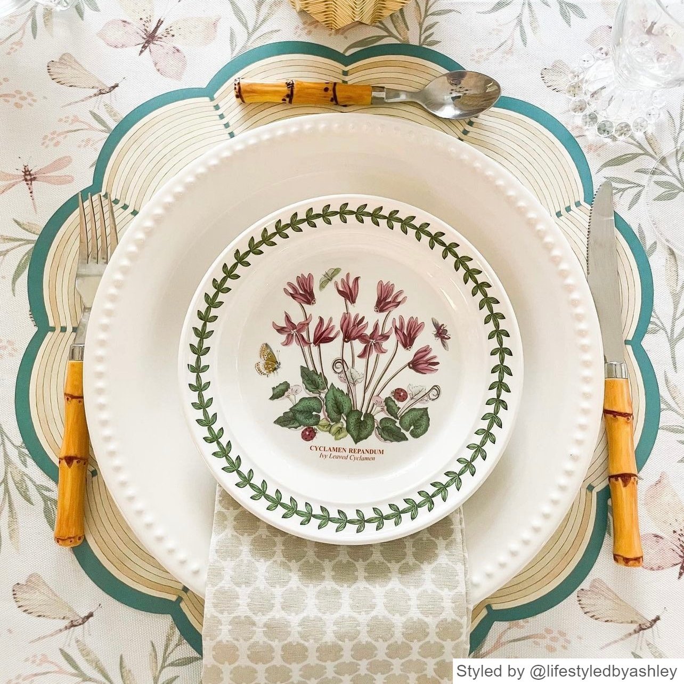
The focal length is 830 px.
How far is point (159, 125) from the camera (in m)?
0.522
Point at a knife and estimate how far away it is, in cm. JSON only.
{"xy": [614, 380], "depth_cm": 49.4}
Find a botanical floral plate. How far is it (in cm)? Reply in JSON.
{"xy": [351, 370], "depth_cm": 48.3}
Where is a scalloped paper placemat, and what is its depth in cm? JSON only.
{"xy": [226, 119], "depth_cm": 52.1}
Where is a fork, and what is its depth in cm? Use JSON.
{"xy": [74, 382], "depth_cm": 48.8}
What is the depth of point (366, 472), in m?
0.481
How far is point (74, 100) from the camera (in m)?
0.528
